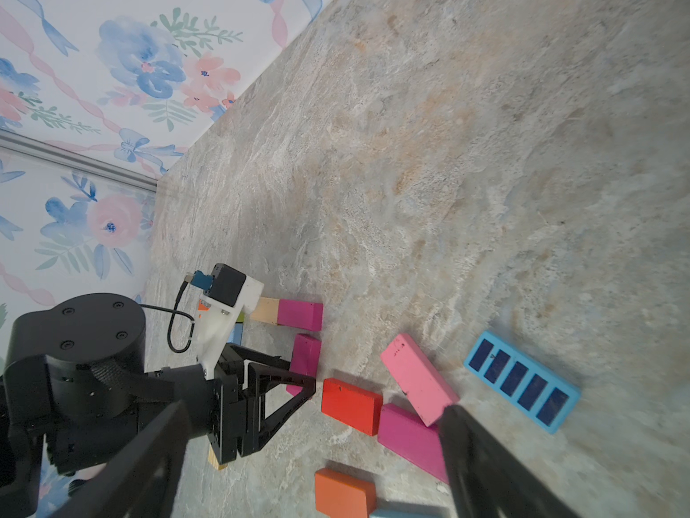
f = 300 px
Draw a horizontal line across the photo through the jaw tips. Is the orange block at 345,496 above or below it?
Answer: Below
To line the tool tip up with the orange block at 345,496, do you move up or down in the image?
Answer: Down
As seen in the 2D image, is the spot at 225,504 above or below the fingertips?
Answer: Below
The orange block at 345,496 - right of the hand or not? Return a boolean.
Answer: True
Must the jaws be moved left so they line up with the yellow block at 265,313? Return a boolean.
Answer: True
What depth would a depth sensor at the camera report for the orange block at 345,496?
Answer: 26.6 cm
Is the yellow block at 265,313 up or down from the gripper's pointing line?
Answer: Down
